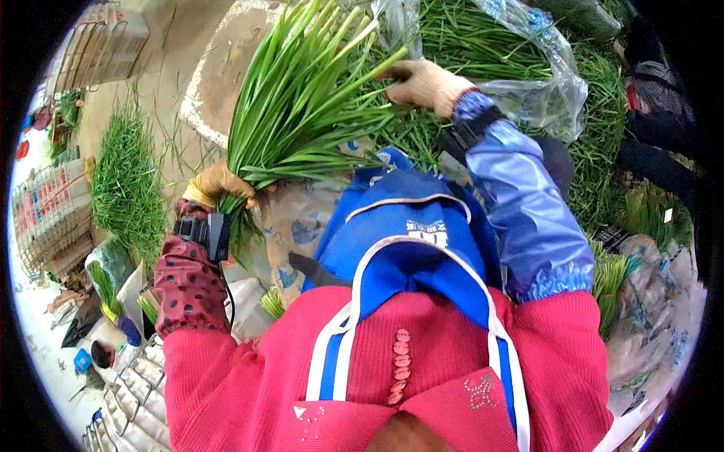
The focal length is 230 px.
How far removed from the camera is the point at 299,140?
0.289 meters

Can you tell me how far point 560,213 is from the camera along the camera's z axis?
0.179 m

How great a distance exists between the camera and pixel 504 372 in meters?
0.116

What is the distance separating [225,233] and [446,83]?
36.1cm

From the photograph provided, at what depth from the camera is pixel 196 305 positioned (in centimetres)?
21.5

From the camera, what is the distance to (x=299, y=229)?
35.3 cm

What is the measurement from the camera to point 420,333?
0.179 meters

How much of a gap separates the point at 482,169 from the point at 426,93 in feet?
0.399

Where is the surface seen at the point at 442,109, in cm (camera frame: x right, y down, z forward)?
(10.3, -15.4, 24.9)

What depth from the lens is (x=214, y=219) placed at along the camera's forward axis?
282 millimetres

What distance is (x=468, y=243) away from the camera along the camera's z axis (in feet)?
0.936

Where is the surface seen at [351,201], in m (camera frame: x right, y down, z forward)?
(-0.014, -0.047, 0.358)

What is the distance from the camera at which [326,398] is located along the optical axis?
12.0 centimetres

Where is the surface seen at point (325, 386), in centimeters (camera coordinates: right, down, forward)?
(-2.3, 10.1, 12.5)
